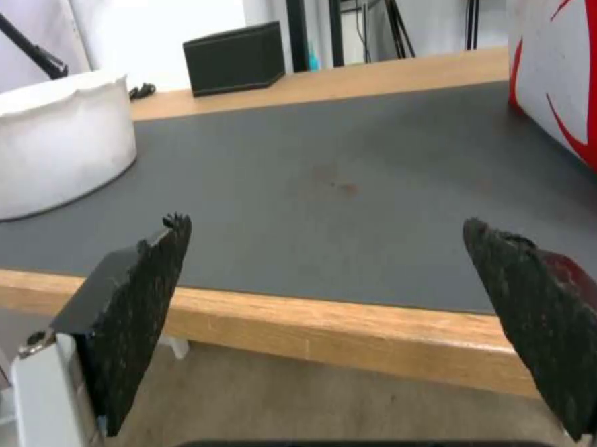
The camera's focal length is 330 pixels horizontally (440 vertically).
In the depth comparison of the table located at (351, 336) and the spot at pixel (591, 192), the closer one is the table located at (351, 336).
